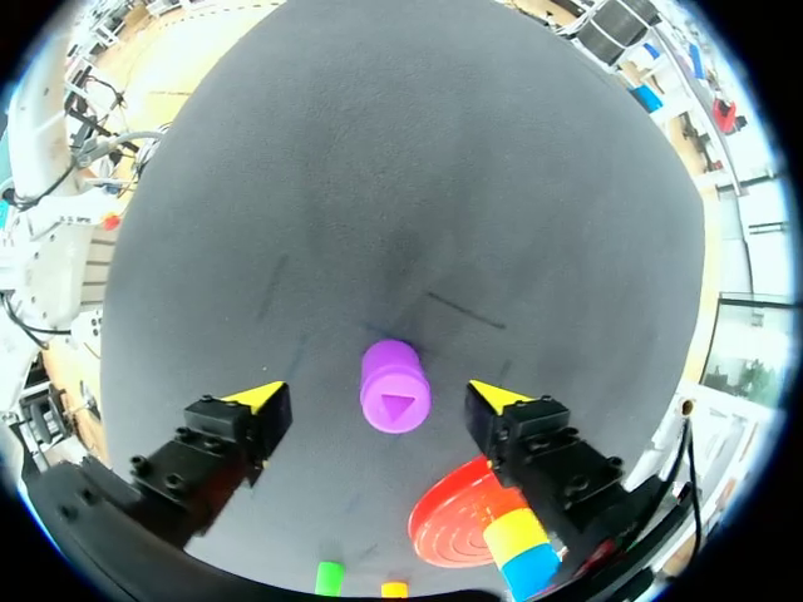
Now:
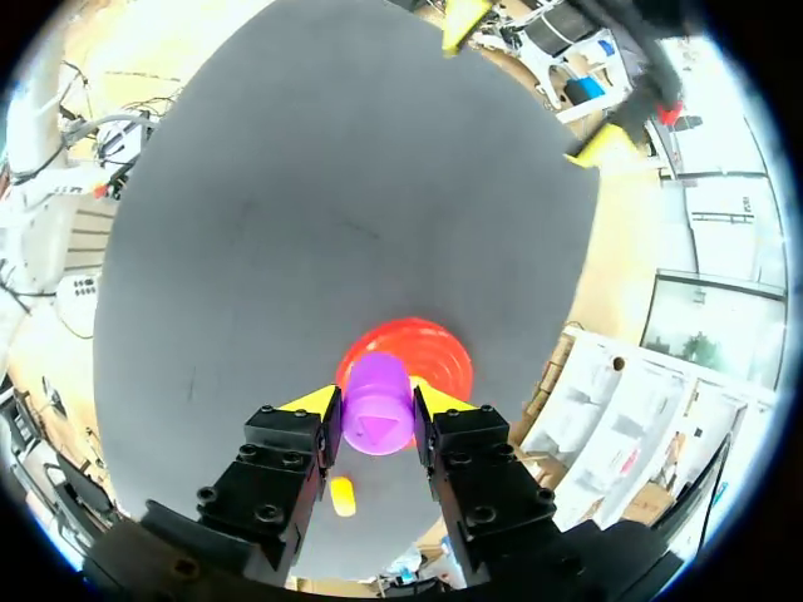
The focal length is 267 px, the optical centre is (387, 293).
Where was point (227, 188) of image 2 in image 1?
[239, 238]
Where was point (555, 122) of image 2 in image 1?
[668, 144]
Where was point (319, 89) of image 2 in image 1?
[386, 74]
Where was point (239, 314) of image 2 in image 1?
hidden
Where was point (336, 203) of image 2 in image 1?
[432, 273]
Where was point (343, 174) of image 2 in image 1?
[441, 219]
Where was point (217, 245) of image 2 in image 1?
[229, 331]
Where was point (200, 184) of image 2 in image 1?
[199, 230]
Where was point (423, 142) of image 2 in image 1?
[557, 168]
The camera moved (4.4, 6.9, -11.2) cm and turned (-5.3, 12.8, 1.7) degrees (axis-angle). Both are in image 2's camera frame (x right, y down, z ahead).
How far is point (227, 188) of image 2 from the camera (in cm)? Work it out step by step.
Match in image 1: (239, 238)
Lens distortion: too large to triangulate
Depth by eye: about 23.6 cm
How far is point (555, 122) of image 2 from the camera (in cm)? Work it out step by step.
Match in image 1: (668, 144)
Lens distortion: too large to triangulate
Depth by eye: about 32.6 cm
